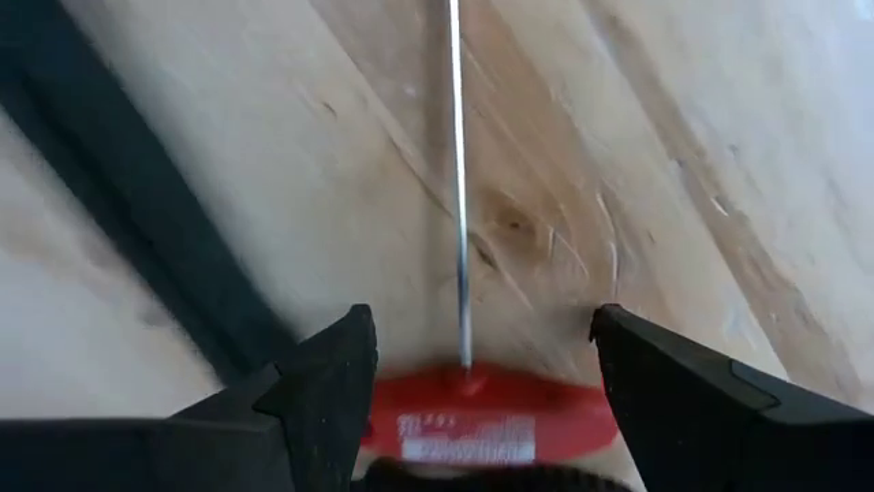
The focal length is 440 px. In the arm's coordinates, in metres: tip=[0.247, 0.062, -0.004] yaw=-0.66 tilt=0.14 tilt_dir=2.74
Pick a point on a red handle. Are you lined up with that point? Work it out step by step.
Red handle: pixel (492, 416)
Spot straight below the gripper: (489, 309)
Gap right in the image ≈ 0.003 m
Gap up in the image ≈ -0.028 m
Image right, in the arm's axes = (cos(yaw), sin(yaw)) = (cos(-0.66), sin(-0.66)) = (0.790, -0.613)
Image up, in the arm's axes = (-sin(yaw), cos(yaw)) = (0.613, 0.790)
Move = gap right * image right + gap up * image up = 0.003 * (0.790, -0.613) + (-0.028) * (0.613, 0.790) = (-0.015, -0.024) m
Goal = tip + move = (0.247, 0.062) + (-0.015, -0.024) = (0.232, 0.038) m
Distance to move = sqrt((-0.015)^2 + (-0.024)^2) = 0.028 m
Lined up (within 0.02 m)? 0.028 >= 0.02, so no
